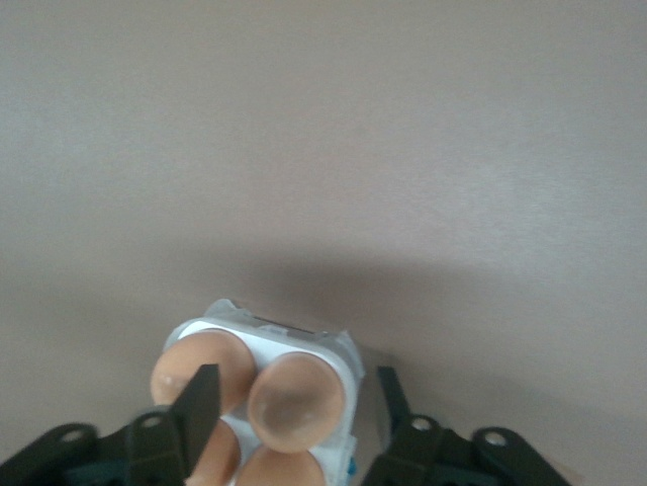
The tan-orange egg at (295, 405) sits 0.9 cm from the gripper's fingertips.
